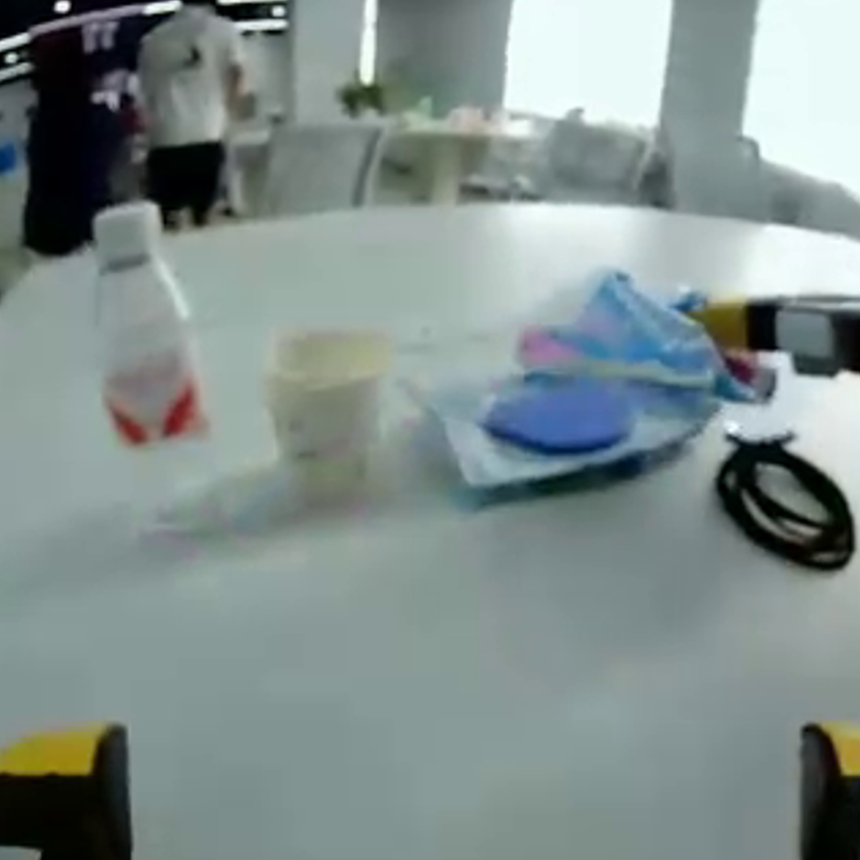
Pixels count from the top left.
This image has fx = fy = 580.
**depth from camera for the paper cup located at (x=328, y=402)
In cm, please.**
28.1cm.

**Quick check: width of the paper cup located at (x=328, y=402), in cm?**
It's about 5.8cm across.

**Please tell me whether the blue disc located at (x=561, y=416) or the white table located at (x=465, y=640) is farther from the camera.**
The blue disc, it's more distant.

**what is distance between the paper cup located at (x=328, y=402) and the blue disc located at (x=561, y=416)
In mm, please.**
About 178mm.

